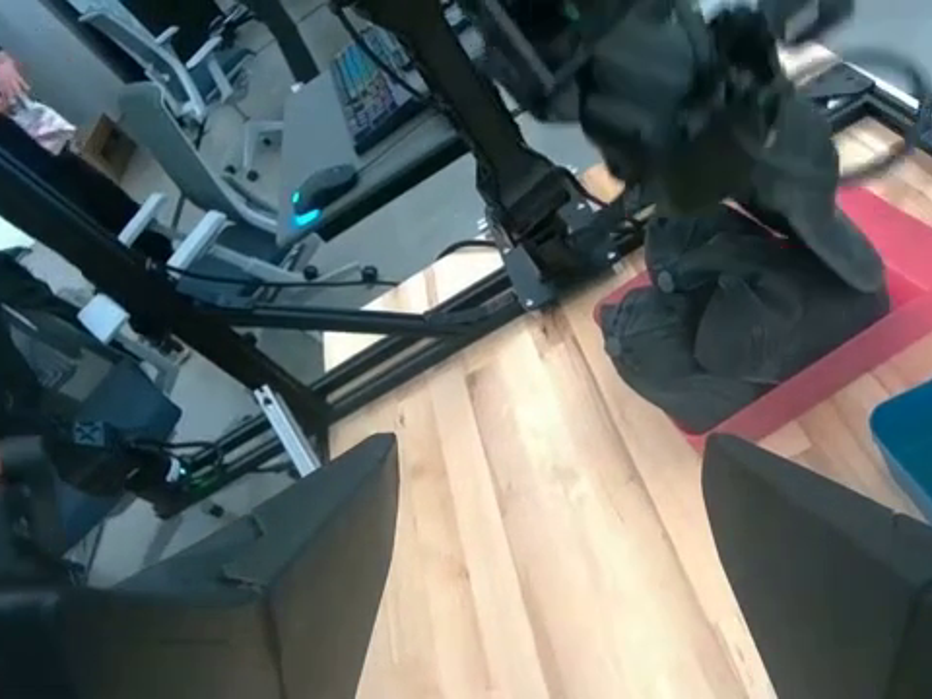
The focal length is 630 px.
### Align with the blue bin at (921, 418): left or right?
Right

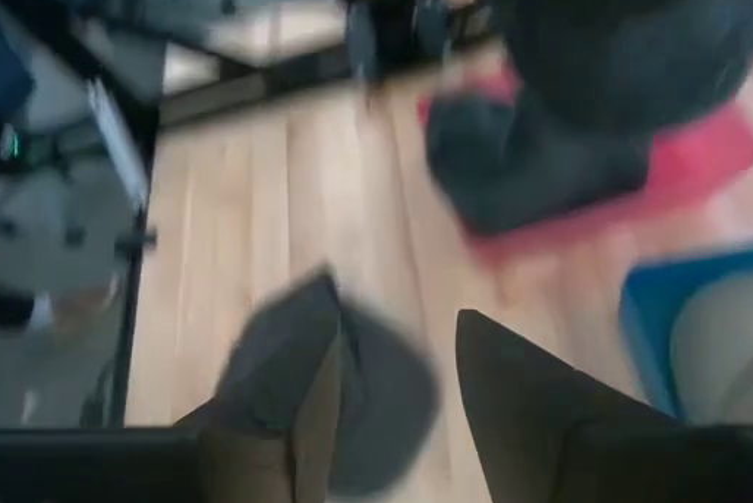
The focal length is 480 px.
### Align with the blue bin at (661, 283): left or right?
Right

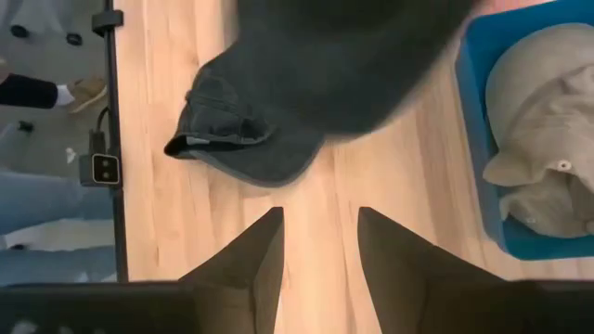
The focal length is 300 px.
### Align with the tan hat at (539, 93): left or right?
Right

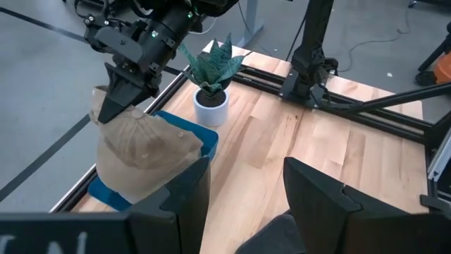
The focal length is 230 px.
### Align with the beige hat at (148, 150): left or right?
Left

